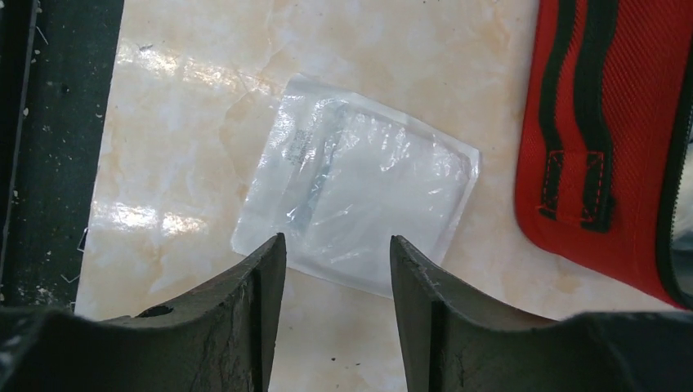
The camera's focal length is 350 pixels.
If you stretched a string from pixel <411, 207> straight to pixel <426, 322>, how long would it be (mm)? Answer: A straight line from pixel <411, 207> to pixel <426, 322> would be 95 mm long.
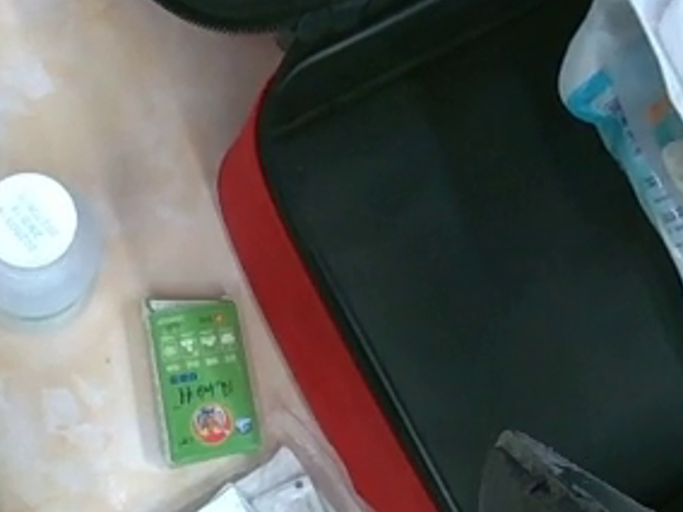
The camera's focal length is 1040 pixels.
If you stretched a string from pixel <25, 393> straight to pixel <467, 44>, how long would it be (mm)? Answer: A straight line from pixel <25, 393> to pixel <467, 44> would be 229 mm long.
